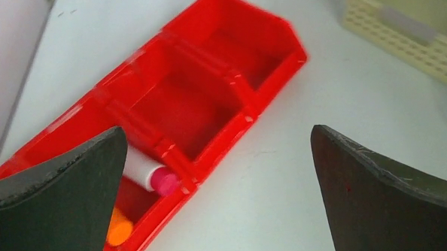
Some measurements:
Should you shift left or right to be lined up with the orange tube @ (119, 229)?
left

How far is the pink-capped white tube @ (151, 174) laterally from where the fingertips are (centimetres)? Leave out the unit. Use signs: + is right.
-7.5

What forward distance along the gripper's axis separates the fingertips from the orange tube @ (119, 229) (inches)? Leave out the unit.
0.9

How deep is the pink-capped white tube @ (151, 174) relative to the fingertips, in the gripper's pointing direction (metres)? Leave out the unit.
0.081

